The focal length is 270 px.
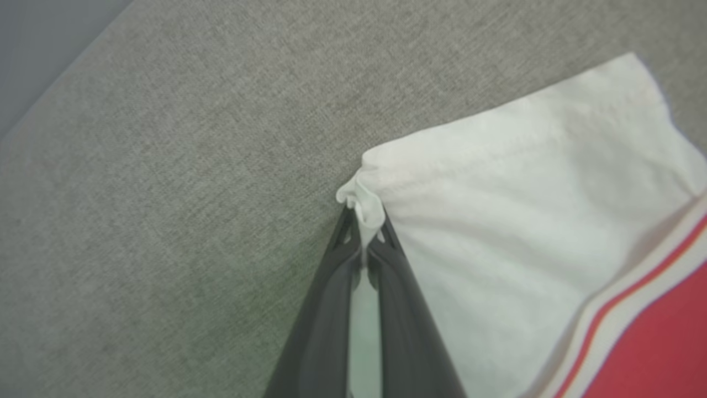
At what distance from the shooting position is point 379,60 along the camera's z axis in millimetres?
89

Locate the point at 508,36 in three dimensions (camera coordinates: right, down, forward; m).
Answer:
(0.051, -0.051, 0.087)

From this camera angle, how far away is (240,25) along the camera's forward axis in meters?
0.09

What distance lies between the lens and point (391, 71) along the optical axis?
0.291ft

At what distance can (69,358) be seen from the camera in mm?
98

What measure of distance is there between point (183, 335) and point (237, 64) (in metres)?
0.10

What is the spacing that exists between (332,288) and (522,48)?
0.10 metres

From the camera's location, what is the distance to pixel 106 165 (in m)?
0.10

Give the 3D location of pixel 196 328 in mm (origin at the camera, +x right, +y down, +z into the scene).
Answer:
(-56, 49, 94)

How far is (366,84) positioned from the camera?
89 millimetres

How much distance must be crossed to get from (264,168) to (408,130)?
0.164 feet

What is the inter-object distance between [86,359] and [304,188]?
0.11 m

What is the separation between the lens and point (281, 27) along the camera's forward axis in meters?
0.09

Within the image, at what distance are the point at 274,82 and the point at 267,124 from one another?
0.01 meters

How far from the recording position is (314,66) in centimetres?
9.0

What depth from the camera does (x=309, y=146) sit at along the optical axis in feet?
0.30

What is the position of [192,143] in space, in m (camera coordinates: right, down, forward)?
(-0.056, -0.016, 0.093)

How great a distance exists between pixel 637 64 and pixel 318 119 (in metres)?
0.11
